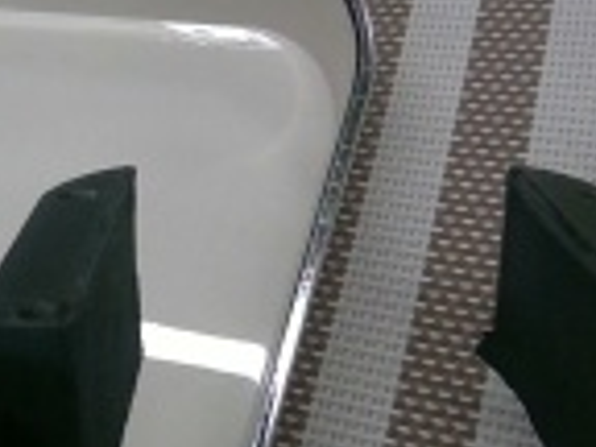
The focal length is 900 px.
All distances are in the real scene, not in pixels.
What is the Euclidean distance between the point at column 473, row 68 and the point at column 213, row 122?
43mm
The point at column 213, row 122 is how far from the camera?
151mm
please estimate depth for the point at column 366, row 254
134mm
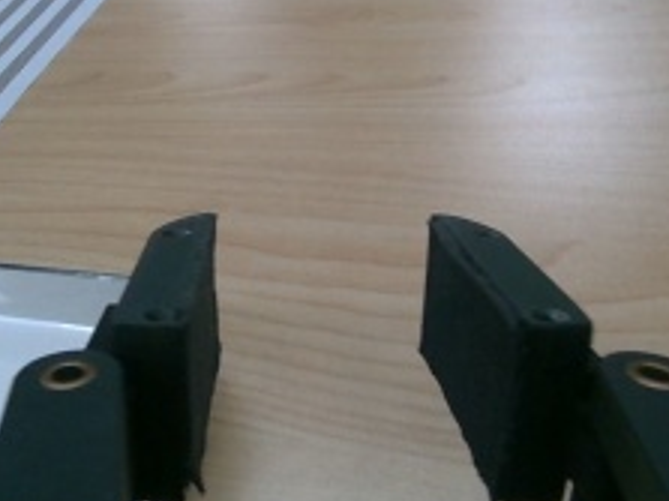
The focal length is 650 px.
What is the Euclidean distance between the point at column 310, row 1 and the point at column 145, row 250?
305mm
The point at column 49, row 427 is how far from the camera?
60mm
please estimate depth for the point at column 592, row 142
257mm
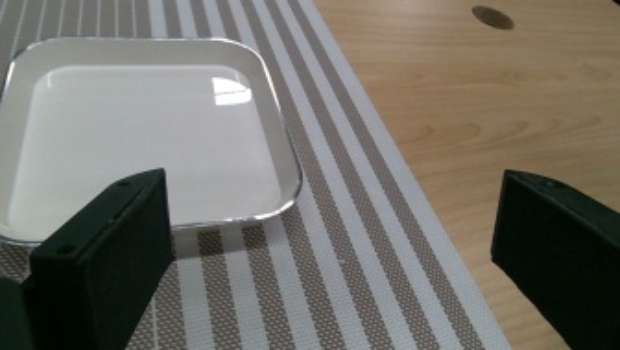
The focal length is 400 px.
What is the Euclidean distance between the tray located at column 137, row 131 and the point at column 244, row 288?
115mm
The tray located at column 137, row 131 is how far from the camera?
233mm
please estimate depth for the point at column 310, row 314
188mm
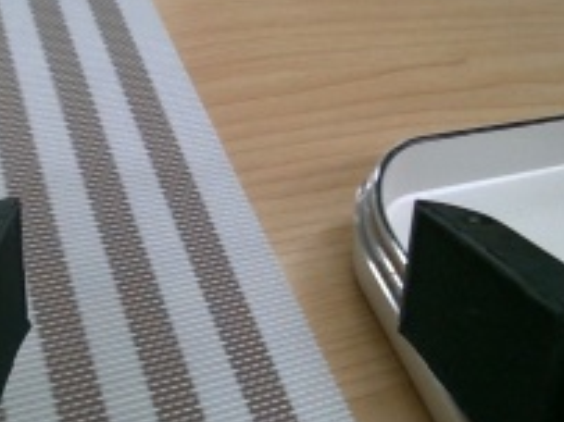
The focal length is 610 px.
What is the Euclidean distance between the point at column 520, row 70 and the point at column 318, row 409?
193mm
The point at column 318, row 409 is how far from the camera?
158mm
please estimate depth for the point at column 256, row 43
240mm
